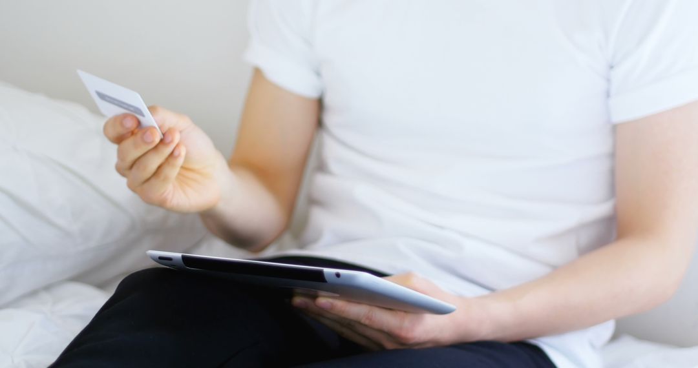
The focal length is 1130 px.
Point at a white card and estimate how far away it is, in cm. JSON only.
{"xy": [117, 99], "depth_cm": 97.6}
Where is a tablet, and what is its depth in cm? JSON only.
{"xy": [308, 281], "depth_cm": 88.9}
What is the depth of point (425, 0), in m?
1.130
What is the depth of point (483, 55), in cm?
110.2
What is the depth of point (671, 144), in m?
1.035
